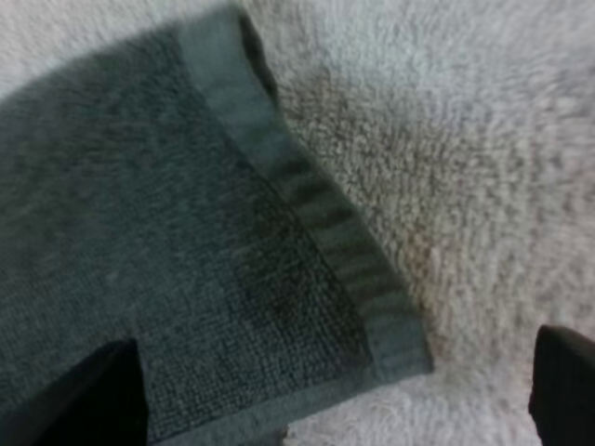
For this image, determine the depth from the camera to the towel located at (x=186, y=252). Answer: 14 centimetres
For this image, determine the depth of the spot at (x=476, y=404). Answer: 14 centimetres
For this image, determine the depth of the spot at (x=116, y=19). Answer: 16 centimetres
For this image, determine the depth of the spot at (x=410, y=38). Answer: 13 centimetres
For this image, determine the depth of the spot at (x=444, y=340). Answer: 14 centimetres
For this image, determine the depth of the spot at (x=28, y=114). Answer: 15 centimetres
